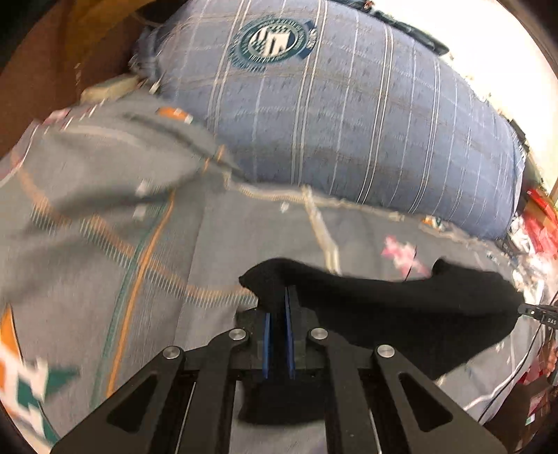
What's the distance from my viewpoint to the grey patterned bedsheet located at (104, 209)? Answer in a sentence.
Relative to the camera, the grey patterned bedsheet located at (104, 209) sits at a depth of 0.136m.
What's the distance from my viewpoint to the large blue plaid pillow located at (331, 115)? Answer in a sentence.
Relative to the camera, the large blue plaid pillow located at (331, 115) sits at a depth of 0.351m.
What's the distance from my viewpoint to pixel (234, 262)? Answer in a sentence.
Relative to the camera, pixel (234, 262) sits at a depth of 0.251m.
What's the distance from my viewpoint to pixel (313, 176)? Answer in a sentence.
Relative to the camera, pixel (313, 176) sits at a depth of 0.410m.
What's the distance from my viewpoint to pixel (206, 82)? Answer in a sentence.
Relative to the camera, pixel (206, 82) sits at a depth of 0.306m.
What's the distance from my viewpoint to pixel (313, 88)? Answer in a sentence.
Relative to the camera, pixel (313, 88) sits at a depth of 0.326m.
